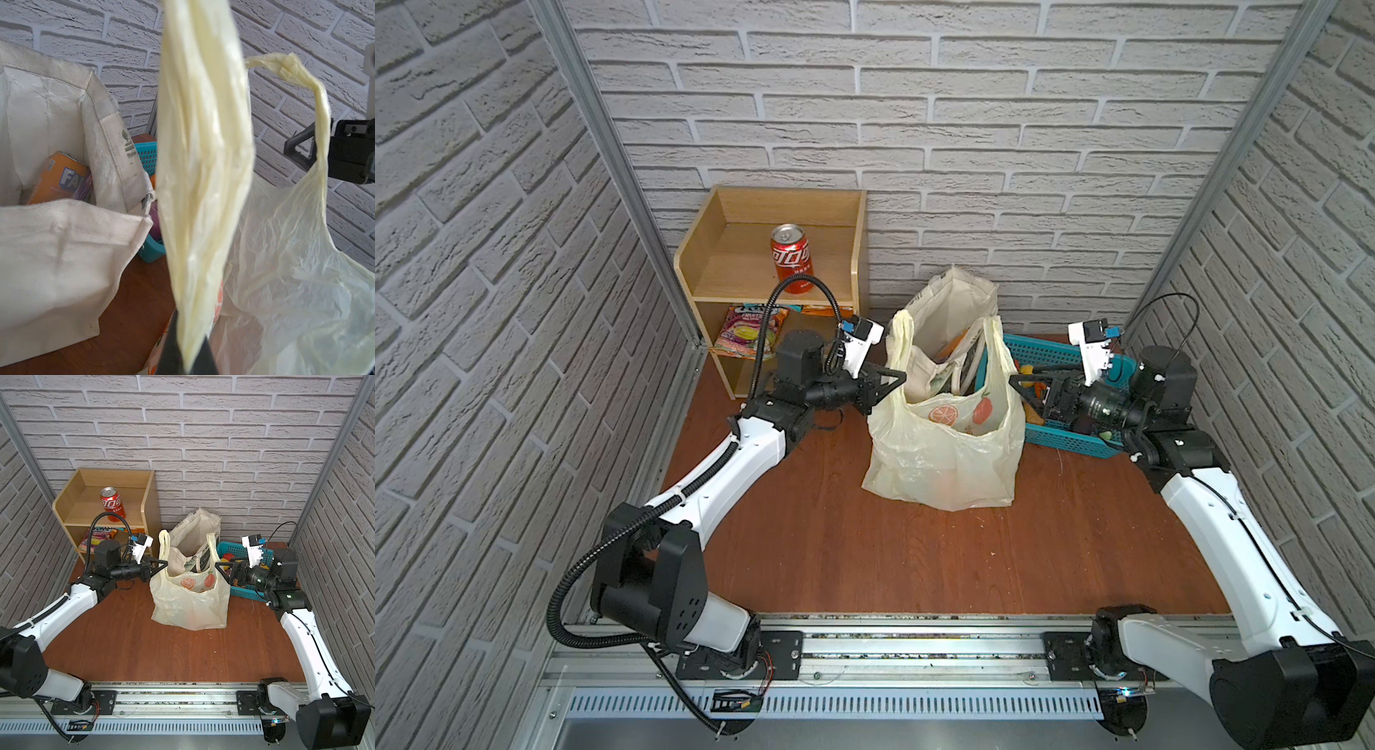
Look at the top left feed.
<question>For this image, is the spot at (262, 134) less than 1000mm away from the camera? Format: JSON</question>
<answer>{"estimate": true}</answer>
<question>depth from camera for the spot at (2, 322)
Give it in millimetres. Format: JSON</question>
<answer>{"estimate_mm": 190}</answer>
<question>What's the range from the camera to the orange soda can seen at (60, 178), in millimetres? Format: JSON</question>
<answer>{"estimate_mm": 357}</answer>
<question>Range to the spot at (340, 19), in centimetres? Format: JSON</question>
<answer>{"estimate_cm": 50}</answer>
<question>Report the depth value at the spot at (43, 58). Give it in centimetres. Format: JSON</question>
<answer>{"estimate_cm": 30}</answer>
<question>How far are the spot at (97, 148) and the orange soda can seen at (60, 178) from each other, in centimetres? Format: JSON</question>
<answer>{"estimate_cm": 13}</answer>
